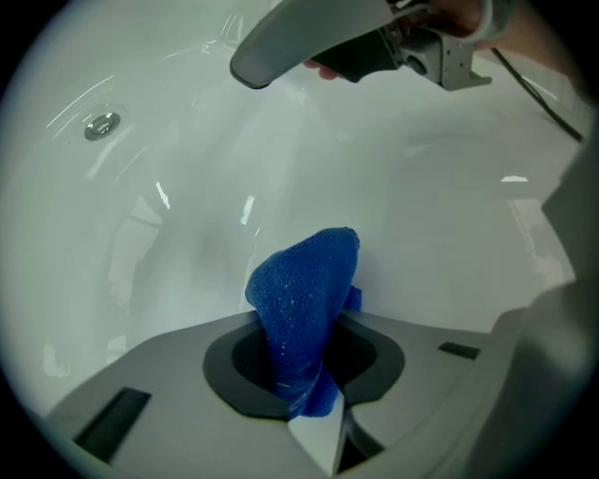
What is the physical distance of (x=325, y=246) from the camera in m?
0.09

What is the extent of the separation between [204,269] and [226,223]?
0.07m

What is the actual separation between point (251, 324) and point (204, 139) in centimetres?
27.9

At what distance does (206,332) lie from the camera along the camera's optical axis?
63 millimetres

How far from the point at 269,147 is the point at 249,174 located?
62 mm

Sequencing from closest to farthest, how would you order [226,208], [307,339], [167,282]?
[307,339], [167,282], [226,208]

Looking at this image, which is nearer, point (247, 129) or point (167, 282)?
point (167, 282)

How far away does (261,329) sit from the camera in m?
0.08

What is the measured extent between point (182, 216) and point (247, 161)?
0.13 m

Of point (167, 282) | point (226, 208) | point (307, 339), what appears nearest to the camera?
point (307, 339)

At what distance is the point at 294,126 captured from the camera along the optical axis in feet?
0.76

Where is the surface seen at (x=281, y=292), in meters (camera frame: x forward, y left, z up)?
(0.080, 0.010, -0.030)

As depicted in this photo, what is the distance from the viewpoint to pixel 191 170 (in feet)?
0.57

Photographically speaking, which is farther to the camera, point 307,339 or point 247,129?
point 247,129

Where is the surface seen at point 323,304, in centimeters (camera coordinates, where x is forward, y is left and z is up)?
(8.1, -1.4, -3.9)

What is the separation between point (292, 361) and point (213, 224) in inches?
7.33

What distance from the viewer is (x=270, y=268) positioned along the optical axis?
0.287 feet

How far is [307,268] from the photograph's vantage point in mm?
83

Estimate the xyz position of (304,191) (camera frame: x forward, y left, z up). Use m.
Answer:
(0.221, -0.008, 0.075)

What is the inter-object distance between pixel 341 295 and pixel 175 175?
9.80 inches

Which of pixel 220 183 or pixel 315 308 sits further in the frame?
pixel 220 183

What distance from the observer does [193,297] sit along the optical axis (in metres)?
0.15

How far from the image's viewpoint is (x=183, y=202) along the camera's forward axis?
16.5 cm
